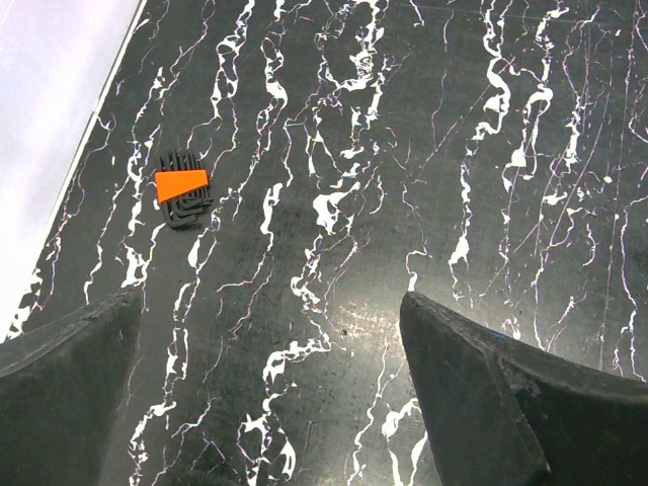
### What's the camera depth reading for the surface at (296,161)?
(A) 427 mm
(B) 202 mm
(A)

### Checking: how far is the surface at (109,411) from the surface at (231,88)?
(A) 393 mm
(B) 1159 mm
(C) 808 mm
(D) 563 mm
(A)

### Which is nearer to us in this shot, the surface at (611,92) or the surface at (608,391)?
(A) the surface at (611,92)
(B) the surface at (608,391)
(B)

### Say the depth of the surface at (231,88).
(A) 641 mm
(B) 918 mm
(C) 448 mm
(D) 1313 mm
(C)

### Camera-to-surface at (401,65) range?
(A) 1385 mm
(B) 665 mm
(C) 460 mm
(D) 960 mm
(C)

